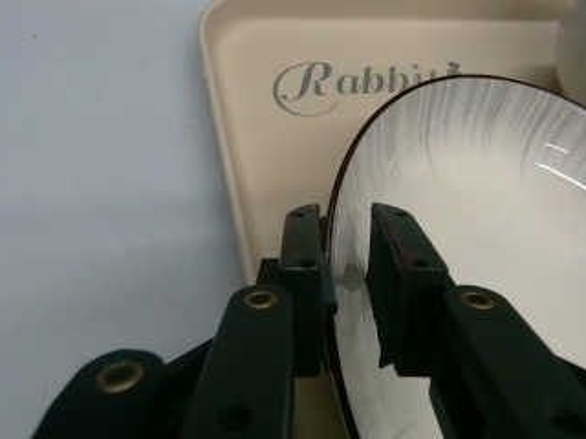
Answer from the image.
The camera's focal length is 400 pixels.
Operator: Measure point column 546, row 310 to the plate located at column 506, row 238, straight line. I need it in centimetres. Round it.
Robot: about 3 cm
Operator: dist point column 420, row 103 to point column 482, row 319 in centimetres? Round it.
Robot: about 11 cm
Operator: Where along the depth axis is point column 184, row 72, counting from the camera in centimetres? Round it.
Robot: about 17 cm
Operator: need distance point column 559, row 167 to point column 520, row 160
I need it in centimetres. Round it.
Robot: about 2 cm
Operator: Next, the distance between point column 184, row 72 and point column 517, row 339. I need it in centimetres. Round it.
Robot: about 16 cm
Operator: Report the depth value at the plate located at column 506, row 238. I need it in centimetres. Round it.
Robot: about 16 cm
